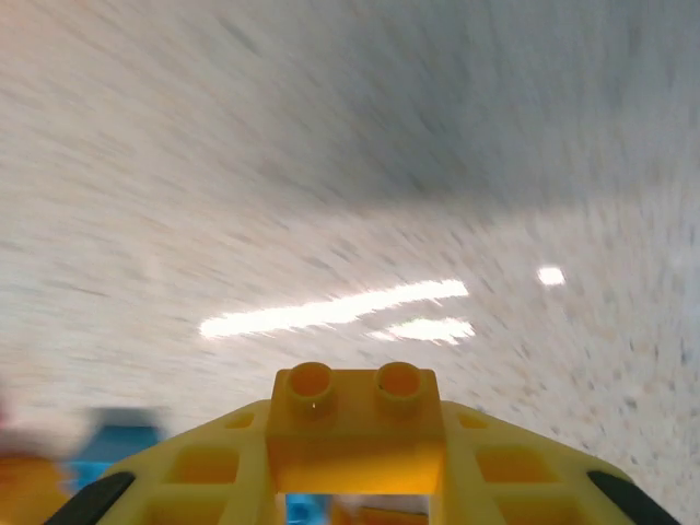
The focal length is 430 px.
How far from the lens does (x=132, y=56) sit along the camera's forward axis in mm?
119

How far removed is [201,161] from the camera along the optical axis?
13.0 centimetres

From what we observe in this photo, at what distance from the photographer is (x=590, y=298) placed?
0.133m

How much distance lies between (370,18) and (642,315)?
11.9cm

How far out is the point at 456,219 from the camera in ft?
0.418

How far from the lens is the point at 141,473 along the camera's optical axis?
0.063m

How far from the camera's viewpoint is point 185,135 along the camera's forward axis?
0.127 m

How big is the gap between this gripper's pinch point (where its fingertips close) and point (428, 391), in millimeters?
21

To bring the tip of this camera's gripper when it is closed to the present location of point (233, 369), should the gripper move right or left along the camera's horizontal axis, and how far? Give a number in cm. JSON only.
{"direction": "left", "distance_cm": 4.6}

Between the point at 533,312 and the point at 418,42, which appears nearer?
the point at 418,42

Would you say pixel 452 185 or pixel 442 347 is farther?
pixel 442 347

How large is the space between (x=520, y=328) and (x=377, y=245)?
5.5 cm

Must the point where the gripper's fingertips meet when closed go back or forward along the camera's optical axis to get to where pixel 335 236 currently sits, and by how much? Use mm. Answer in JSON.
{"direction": "forward", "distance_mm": 42}

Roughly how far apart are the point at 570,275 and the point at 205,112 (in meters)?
0.119

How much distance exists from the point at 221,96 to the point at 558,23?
9.0 cm

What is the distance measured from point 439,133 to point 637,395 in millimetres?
113

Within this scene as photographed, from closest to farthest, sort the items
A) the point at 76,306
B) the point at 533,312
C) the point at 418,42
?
the point at 418,42 < the point at 533,312 < the point at 76,306

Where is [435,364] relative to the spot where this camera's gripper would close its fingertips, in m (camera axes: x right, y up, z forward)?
(0.028, 0.000, 0.057)

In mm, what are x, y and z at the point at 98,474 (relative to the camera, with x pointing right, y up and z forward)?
(-101, -83, 169)

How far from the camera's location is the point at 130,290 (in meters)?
0.153

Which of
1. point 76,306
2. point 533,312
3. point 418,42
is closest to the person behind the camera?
point 418,42

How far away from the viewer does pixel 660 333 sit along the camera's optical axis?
0.135m

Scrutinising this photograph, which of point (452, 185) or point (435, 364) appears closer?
point (452, 185)

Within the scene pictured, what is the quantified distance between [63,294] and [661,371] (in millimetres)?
212

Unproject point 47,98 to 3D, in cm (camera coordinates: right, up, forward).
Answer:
(-9.1, 5.1, 12.7)

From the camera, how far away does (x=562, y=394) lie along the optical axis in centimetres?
14.9

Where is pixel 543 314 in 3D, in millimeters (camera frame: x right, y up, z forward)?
(61, -15, 137)
